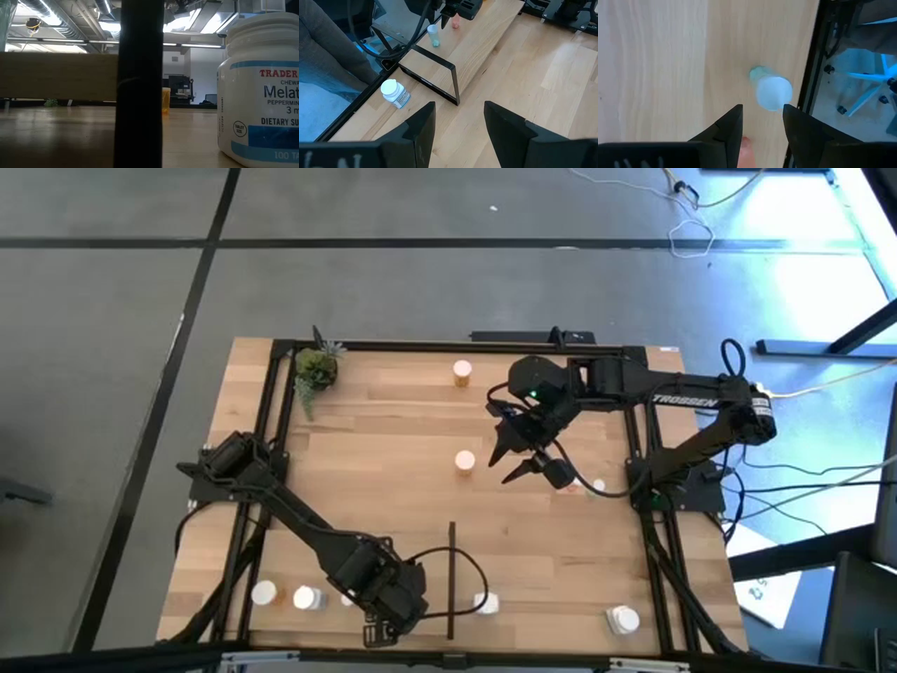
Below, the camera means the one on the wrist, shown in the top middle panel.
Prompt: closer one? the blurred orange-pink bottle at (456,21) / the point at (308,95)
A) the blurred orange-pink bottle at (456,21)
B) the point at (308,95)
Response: A

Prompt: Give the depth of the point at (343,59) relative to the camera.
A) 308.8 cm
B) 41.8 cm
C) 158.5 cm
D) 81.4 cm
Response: D

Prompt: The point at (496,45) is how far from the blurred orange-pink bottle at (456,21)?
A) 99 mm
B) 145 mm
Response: B

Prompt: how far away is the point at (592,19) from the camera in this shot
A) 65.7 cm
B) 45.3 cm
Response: B

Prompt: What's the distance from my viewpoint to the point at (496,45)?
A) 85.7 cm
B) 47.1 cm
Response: B

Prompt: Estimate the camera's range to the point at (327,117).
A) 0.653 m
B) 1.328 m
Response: B

